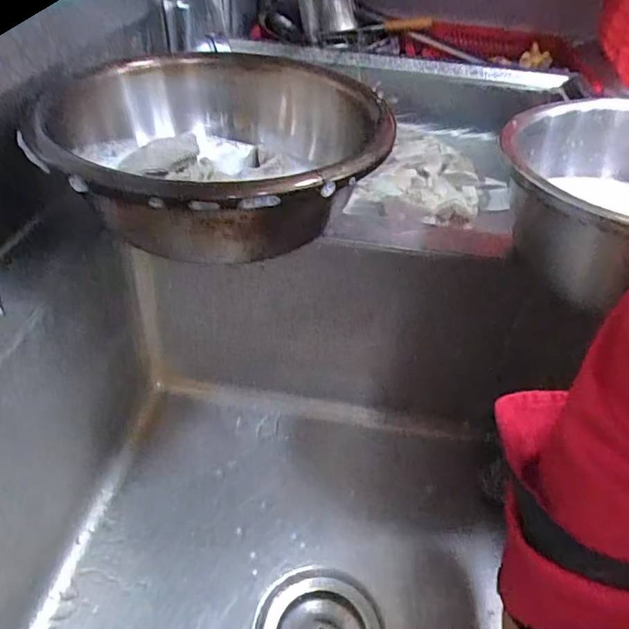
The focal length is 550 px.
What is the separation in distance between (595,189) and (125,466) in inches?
23.06

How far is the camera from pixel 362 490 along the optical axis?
1.988ft

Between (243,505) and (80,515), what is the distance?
160mm

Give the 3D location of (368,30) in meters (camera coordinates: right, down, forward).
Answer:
(0.116, -0.608, 1.175)

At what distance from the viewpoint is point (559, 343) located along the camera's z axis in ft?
1.861

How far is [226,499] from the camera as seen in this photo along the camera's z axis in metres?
0.589

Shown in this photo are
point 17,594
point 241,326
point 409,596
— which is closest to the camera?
point 17,594

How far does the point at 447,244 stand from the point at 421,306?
3.06 inches

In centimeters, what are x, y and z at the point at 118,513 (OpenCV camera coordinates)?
(-20.0, 20.3, 56.0)

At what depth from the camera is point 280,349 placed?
0.637 metres

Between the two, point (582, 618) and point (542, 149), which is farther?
point (542, 149)

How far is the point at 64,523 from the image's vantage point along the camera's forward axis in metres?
0.506

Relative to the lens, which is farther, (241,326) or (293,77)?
(241,326)

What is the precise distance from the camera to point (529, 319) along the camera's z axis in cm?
56.1

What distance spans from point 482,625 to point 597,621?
0.718 feet

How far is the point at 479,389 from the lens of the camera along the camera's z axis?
622mm

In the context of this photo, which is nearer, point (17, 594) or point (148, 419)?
point (17, 594)

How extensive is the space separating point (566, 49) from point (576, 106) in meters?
1.127

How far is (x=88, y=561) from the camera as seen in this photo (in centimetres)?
51.9

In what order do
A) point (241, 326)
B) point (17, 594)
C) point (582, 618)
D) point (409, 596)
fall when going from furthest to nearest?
point (241, 326) > point (409, 596) > point (17, 594) > point (582, 618)

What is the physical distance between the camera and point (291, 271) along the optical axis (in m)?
0.568

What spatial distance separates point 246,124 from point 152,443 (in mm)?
368

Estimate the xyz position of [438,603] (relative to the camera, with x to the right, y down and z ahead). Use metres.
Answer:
(0.118, 0.273, 0.519)
